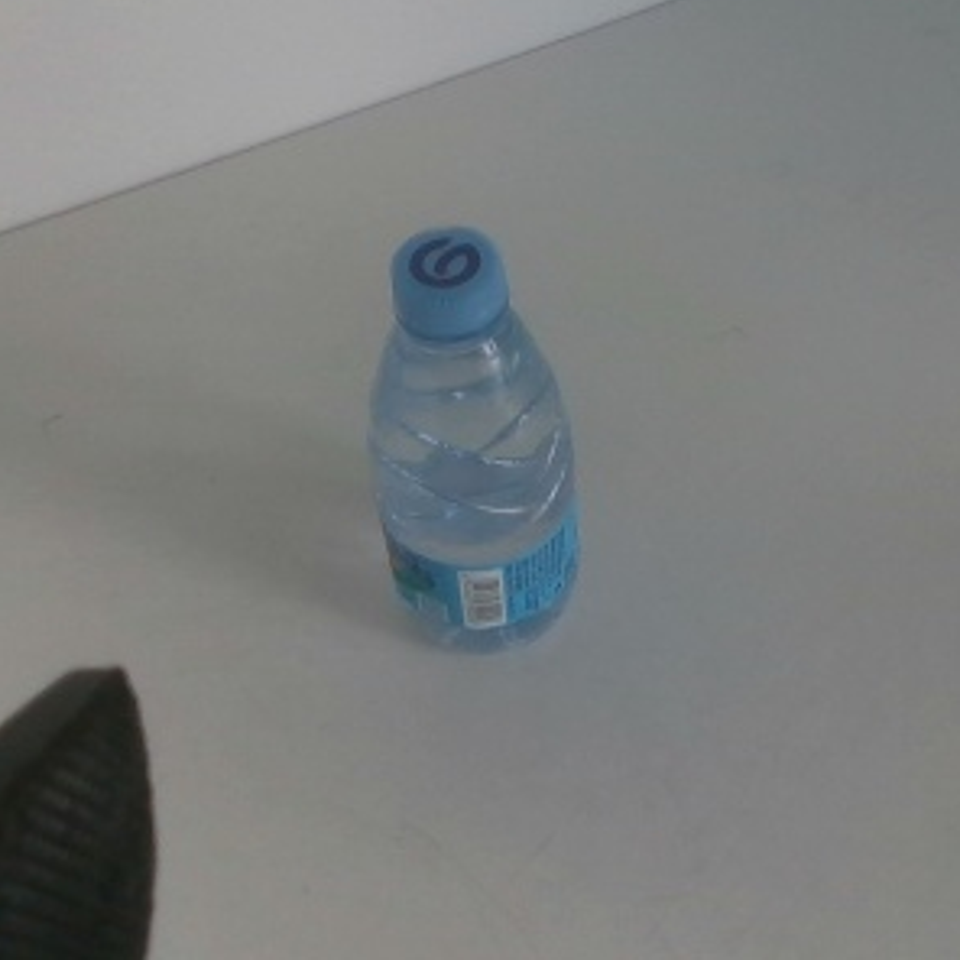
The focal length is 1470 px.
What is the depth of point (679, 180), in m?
0.667
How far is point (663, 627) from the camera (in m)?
0.510
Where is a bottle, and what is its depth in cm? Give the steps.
Position in the image: (481, 471)
Edge pixels: (372, 450), (568, 424)
Apparent size = √((568 − 372)² + (450 − 424)²) = 198 px
True size ≈ 6.1 cm
Distance = focal length × true size ÷ apparent size = 1470 × 6.1 ÷ 198 = 45.3 cm
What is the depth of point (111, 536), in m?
0.545
